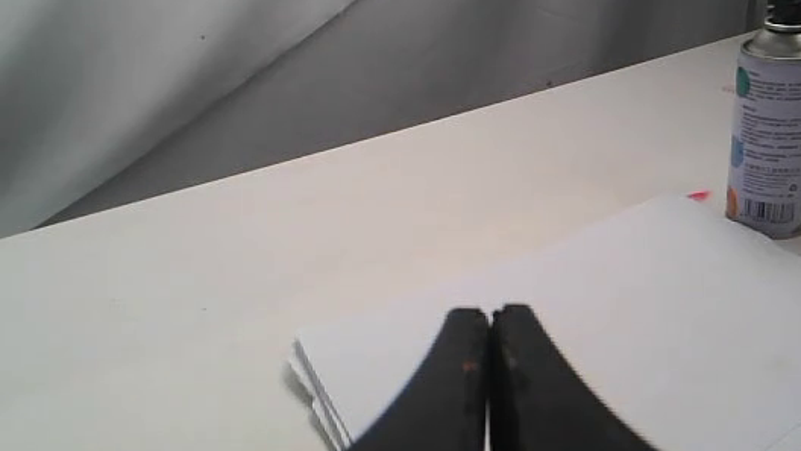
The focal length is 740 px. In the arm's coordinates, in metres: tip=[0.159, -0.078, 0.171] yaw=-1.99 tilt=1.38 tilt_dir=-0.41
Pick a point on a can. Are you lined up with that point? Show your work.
Can: at (779, 131)
Going straight down, the gripper lands: below the image
Offset right in the image ≈ 0.188 m
Offset up in the image ≈ 0.359 m
Image right, in the arm's axes = (cos(yaw), sin(yaw)) = (cos(-1.99), sin(-1.99)) = (-0.407, -0.913)
Image up, in the arm's axes = (-sin(yaw), cos(yaw)) = (0.913, -0.407)
Move = offset right × image right + offset up × image up = 0.188 × (-0.407, -0.913) + 0.359 × (0.913, -0.407) = (0.251, -0.318) m
Goal = tip + move = (0.159, -0.078) + (0.251, -0.318) = (0.410, -0.396) m
Length of the move = √(0.251² + (-0.318)²) = 0.405 m
Lined up (within 0.02 m)? 0.405 ≥ 0.02, so no
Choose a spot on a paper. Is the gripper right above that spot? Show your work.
Paper: at (639, 337)
Going straight down, the gripper lands: below the image
Offset right in the image ≈ 0.080 m
Offset up in the image ≈ 0.239 m
Image right, in the arm's axes = (cos(yaw), sin(yaw)) = (cos(-1.99), sin(-1.99)) = (-0.407, -0.913)
Image up, in the arm's axes = (-sin(yaw), cos(yaw)) = (0.913, -0.407)
Move = offset right × image right + offset up × image up = 0.080 × (-0.407, -0.913) + 0.239 × (0.913, -0.407) = (0.186, -0.170) m
Goal = tip + move = (0.159, -0.078) + (0.186, -0.170) = (0.345, -0.248) m
Length of the move = √(0.186² + (-0.170)²) = 0.252 m
Lined up (within 0.02 m)? 0.252 ≥ 0.02, so no
